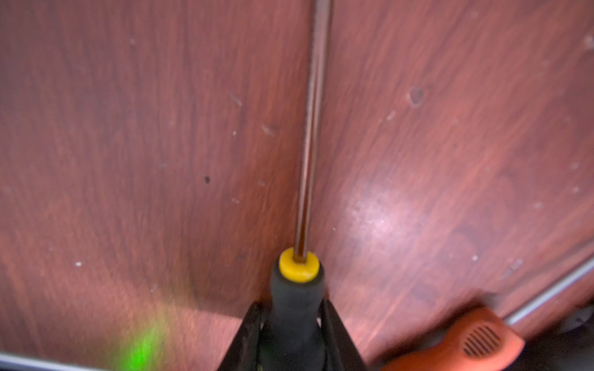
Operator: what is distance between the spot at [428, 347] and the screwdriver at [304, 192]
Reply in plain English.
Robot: A string stretched from the spot at [428, 347] to the screwdriver at [304, 192] would measure 4.2 inches.
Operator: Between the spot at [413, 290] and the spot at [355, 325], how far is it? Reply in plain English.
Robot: The 3D distance between the spot at [355, 325] and the spot at [413, 290] comes to 1.2 inches.
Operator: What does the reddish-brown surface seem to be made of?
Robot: It seems to be made of wood or a wood-look laminate.
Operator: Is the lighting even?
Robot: No, there is a bright glare patch on the right and a green glow at the lower left.
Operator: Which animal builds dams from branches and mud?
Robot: The beaver
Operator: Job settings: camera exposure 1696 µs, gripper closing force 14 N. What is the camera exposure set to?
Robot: The camera exposure is set to 1696 µs.
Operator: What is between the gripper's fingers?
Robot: The black and yellow screwdriver's handle
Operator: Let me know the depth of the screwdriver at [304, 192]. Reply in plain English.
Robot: The camera sees the screwdriver at [304, 192] at a depth of 2.5 inches.
